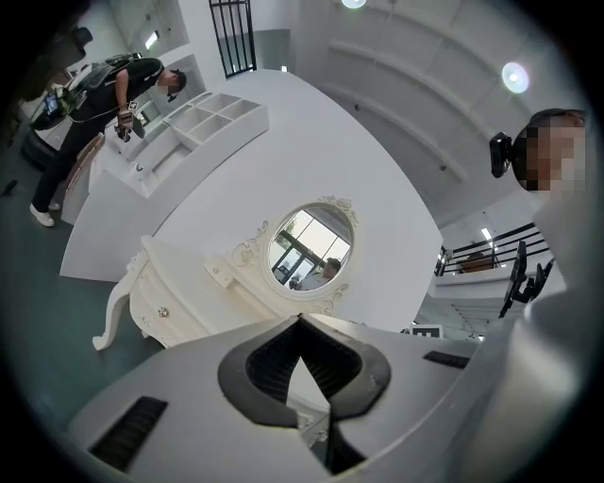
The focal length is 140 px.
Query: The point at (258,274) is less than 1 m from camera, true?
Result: yes
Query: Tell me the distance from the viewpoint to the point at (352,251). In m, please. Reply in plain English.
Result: The depth is 0.829 m.
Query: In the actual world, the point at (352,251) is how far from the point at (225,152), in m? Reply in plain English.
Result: Close to 1.222 m.
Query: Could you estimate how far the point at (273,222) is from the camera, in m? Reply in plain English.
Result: Somewhere near 0.841 m.
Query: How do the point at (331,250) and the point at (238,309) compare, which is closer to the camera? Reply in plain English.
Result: The point at (238,309) is closer to the camera.
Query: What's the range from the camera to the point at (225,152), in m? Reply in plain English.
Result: Somewhere near 0.960 m.
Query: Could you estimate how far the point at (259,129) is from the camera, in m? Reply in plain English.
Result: It's roughly 1.057 m from the lens.
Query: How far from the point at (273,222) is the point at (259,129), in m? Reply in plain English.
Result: Roughly 0.944 m in a straight line.
